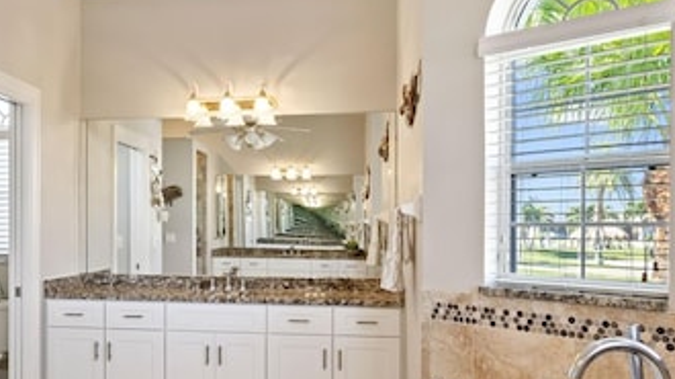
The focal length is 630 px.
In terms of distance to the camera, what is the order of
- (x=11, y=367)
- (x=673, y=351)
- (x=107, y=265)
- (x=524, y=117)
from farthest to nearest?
(x=107, y=265) > (x=11, y=367) > (x=524, y=117) > (x=673, y=351)

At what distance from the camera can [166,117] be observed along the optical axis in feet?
13.2

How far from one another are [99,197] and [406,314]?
210cm

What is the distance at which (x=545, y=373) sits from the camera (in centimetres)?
234

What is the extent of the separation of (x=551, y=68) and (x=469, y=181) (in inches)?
19.5

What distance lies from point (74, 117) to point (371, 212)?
1997mm

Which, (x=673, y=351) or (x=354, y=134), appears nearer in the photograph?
(x=673, y=351)

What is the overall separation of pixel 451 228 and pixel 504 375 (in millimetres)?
589

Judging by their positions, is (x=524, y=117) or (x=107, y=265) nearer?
(x=524, y=117)

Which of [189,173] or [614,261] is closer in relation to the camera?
[614,261]

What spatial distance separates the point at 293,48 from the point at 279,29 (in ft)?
0.49

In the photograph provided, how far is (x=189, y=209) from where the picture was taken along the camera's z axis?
406cm

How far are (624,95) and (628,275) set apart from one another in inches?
24.3

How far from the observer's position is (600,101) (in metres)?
2.47

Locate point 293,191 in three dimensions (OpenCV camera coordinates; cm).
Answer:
(-30, 2, 408)

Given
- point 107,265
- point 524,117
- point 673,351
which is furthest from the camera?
point 107,265

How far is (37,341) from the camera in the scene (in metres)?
3.32

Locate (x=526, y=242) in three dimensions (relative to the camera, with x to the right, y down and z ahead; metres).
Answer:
(0.71, 0.22, 2.61)

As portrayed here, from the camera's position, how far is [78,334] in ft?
11.2

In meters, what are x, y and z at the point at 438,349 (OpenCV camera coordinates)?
(0.39, 0.65, 2.59)

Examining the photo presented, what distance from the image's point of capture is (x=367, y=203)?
4.02 meters

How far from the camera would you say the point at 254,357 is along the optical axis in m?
3.46

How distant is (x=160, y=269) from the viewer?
157 inches
